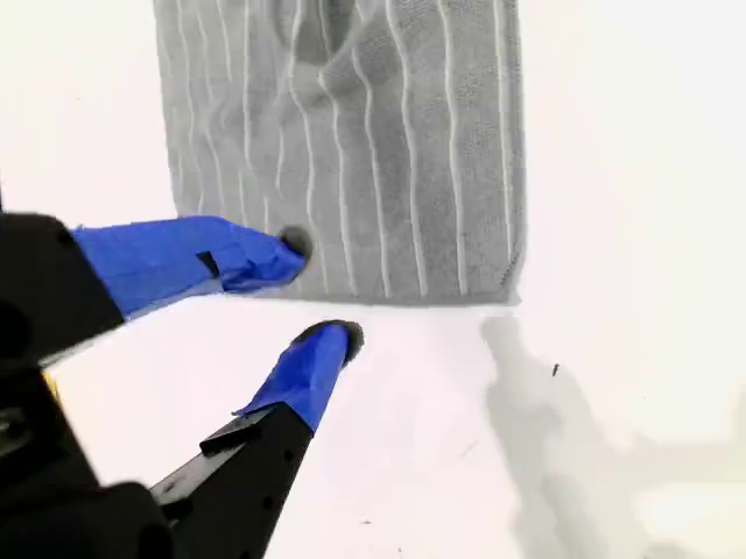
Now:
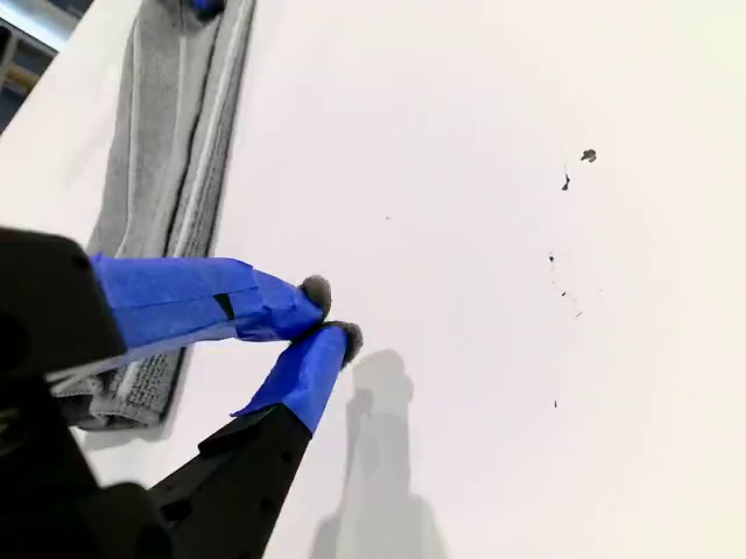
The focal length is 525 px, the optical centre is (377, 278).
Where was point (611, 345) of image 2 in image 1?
out of view
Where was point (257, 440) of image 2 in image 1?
on the gripper
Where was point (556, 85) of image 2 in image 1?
out of view
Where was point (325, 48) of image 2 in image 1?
out of view
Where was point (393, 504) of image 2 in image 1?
out of view
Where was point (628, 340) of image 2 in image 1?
out of view
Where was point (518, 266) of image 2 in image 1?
out of view
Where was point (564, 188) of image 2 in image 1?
out of view
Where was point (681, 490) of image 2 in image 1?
out of view
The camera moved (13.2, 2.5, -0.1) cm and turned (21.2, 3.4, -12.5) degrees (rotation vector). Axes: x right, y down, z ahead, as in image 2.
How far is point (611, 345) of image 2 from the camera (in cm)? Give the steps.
Match in image 1: out of view, so can't triangulate
Depth ≈ 11.7 cm
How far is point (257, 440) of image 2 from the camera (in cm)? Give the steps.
Match in image 1: it moves with the camera, so can't triangulate
Depth ≈ 9.2 cm
